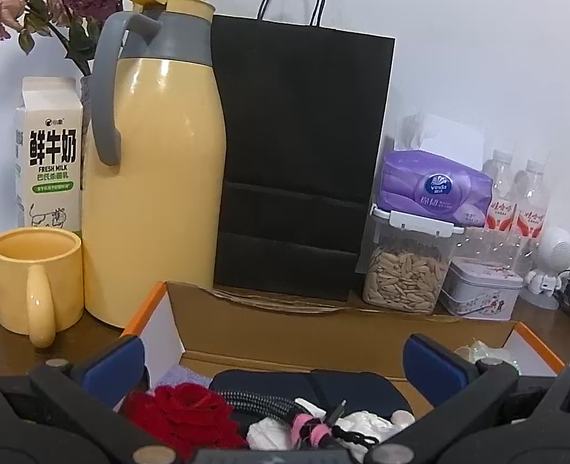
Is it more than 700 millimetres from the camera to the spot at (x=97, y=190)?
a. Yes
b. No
b
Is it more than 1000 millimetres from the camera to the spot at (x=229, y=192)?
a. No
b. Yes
a
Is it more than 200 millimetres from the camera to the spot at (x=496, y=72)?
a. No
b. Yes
b
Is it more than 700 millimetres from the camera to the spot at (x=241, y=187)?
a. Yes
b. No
b
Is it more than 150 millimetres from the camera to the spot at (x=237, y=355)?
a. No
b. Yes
b
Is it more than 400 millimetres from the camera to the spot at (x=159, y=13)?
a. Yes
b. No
b
